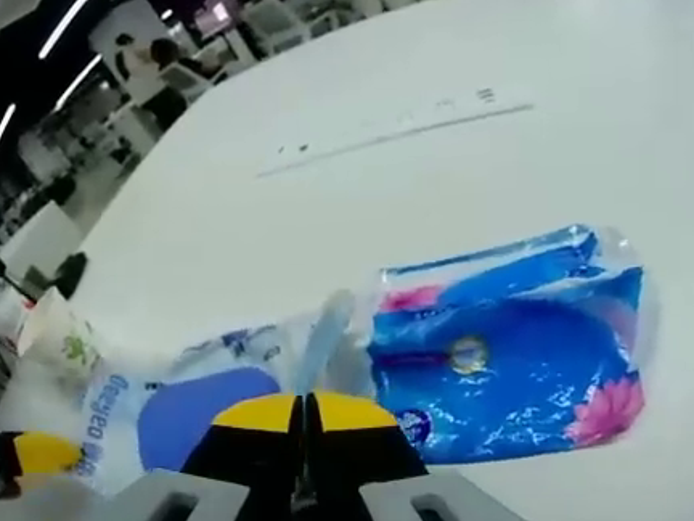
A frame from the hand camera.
What's the depth to the paper cup @ <60, 338>, in cm? Leave out the unit.
Answer:
20.6
Which has the larger distance to the camera, the surface at <415, 65> or the surface at <412, 270>?
Answer:
surface at <415, 65>
Looking at this photo, is the surface at <286, 180> farther from the camera than the surface at <26, 346>?
Answer:
Yes.
How far off is the surface at <466, 373> from whoever took this picture, in cm? Leave out the unit.
Answer:
14.1
distance from the paper cup @ <60, 338> to the surface at <286, 180>, in cm? Leave out the unit.
Answer:
26.4
What's the camera depth reading for the surface at <66, 23>, in cm? Leave out the unit.
Answer:
228.8
How far back from the lens is the surface at <151, 92>, in cm? Leave out the unit.
Answer:
238.1
